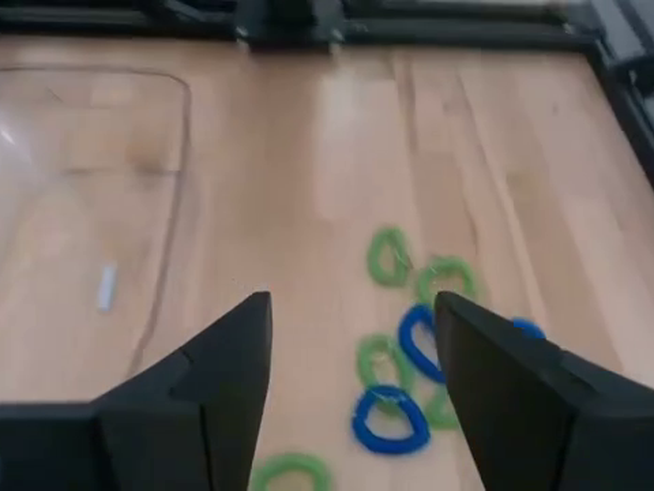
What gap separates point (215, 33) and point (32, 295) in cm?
35.2

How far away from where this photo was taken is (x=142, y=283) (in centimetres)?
35.0

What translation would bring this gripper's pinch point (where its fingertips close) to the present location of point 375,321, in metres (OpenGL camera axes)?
(0.033, -0.042, -0.245)

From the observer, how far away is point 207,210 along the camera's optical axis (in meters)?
0.39

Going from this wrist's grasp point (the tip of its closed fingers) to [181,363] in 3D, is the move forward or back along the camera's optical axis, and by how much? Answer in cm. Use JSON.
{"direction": "back", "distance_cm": 4.3}

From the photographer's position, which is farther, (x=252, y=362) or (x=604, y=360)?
(x=604, y=360)

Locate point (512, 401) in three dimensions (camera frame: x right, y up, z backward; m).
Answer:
(0.031, -0.026, -0.074)

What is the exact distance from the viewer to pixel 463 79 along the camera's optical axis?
20.33 inches

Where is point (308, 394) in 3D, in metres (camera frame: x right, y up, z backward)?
(-0.014, -0.109, -0.322)

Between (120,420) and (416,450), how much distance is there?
0.31 metres

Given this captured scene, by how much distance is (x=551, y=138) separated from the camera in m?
0.48

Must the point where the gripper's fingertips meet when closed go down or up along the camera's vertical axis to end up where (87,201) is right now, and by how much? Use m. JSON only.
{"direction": "up", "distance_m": 0.058}

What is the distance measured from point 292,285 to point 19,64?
1.309ft

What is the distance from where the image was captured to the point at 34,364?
30.9cm

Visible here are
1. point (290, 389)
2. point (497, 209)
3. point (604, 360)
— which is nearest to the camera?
point (290, 389)

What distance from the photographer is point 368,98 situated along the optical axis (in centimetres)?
48.4

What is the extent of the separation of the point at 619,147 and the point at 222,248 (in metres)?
0.43

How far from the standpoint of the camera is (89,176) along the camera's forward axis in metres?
0.40

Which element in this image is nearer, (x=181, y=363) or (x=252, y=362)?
(x=181, y=363)

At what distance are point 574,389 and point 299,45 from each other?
0.52 m

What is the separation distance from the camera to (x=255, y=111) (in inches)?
18.02

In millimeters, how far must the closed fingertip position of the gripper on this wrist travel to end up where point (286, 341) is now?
239

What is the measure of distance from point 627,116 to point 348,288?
383 mm

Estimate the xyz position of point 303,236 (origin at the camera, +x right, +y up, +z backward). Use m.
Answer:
(-0.021, 0.008, -0.386)

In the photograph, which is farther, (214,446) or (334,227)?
(334,227)

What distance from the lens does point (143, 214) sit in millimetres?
381

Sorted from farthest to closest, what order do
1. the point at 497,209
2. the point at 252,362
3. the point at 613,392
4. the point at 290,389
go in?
the point at 497,209 > the point at 290,389 > the point at 252,362 > the point at 613,392
